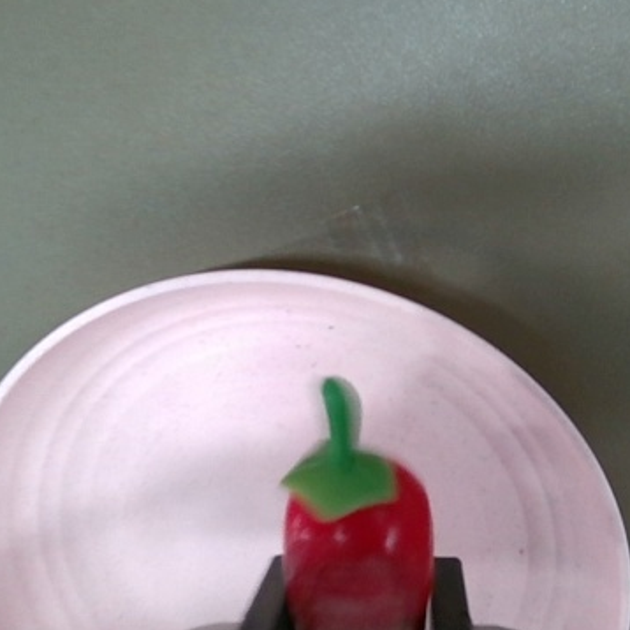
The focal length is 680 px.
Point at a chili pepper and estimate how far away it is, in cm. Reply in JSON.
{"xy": [352, 562], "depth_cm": 13.2}
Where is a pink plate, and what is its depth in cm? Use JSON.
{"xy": [122, 456], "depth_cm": 20.9}
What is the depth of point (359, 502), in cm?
13.4
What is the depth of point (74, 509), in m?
0.21
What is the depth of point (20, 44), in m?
0.18
